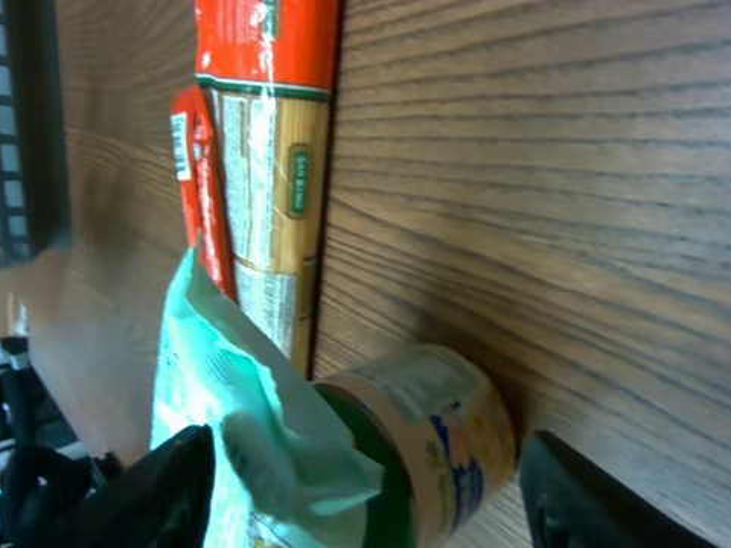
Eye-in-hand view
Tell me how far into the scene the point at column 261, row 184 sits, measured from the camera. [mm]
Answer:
223 mm.
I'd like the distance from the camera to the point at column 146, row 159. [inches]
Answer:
15.0 in.
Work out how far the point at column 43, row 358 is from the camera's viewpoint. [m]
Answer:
0.779 m.
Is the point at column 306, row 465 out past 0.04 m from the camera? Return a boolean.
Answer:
True
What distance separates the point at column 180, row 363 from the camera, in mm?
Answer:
112 mm.
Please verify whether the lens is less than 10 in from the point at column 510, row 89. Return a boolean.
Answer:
True
